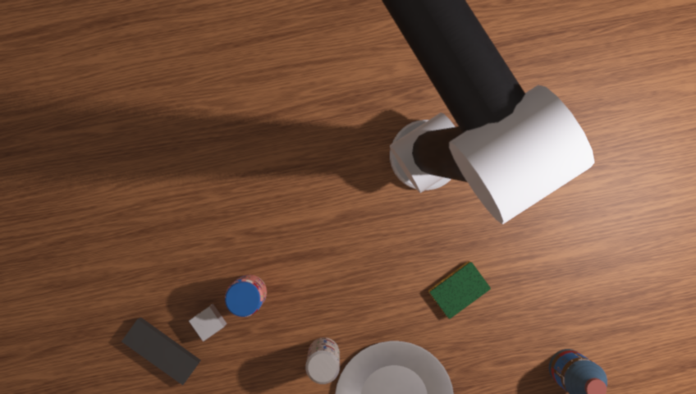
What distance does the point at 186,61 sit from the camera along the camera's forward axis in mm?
1497

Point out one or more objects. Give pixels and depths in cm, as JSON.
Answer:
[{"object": "block", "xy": [161, 350], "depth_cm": 147.2}, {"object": "sponge", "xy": [460, 290], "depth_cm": 147.8}, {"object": "cube", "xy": [208, 322], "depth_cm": 145.7}, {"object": "jar", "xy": [245, 295], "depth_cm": 138.9}]

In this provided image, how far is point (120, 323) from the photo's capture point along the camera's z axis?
149.6 centimetres

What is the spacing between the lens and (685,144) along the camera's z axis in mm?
1508

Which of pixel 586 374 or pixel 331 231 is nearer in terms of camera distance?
pixel 586 374

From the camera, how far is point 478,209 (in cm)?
150.3

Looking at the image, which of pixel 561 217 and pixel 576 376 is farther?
pixel 561 217

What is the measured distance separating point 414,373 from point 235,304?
339 millimetres

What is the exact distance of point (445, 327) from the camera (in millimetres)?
1503

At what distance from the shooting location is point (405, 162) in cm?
135.1

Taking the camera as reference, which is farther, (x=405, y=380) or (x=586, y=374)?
(x=405, y=380)

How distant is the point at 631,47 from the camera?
150.6 centimetres

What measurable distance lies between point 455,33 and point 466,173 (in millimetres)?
131

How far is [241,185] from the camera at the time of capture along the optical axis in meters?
1.498

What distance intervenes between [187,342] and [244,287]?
18.8cm

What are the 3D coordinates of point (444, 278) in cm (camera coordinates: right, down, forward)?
(16.6, 14.0, 150.0)

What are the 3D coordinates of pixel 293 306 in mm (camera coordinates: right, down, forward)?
(-94, 188, 1500)

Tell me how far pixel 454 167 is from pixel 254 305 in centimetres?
52.7
